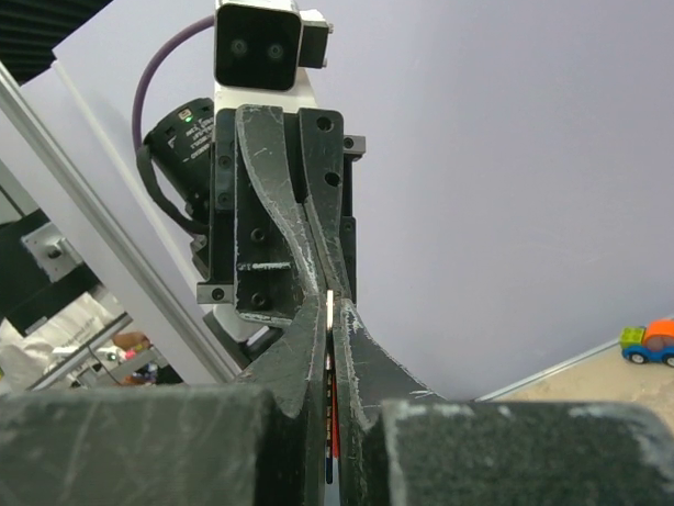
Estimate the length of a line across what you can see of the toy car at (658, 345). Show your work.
Physical size ≈ 6.2 cm
Endpoints: (658, 321), (658, 361)
Size in pixels = 361 - 321 = 40 px
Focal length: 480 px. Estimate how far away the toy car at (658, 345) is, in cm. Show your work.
Depth = focal length * physical size / size in pixels = 480 * 6.2 / 40 = 74.4 cm
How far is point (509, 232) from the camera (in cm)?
80.4
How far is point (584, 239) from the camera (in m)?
0.806
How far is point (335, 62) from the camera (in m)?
0.712
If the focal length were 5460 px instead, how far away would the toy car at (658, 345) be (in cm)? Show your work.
Depth = focal length * physical size / size in pixels = 5460 * 6.2 / 40 = 846.3 cm
